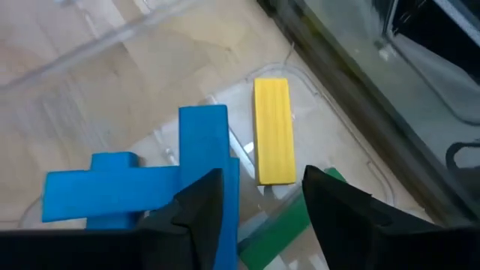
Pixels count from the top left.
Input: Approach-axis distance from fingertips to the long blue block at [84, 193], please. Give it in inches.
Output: 0.5 in
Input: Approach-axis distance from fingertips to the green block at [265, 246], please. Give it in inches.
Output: 0.3 in
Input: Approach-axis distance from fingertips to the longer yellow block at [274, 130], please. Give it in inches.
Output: 2.3 in
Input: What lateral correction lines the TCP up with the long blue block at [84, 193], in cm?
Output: 9.3 cm to the left
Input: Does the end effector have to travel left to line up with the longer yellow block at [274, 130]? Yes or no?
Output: No
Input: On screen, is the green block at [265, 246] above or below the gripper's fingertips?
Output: Below
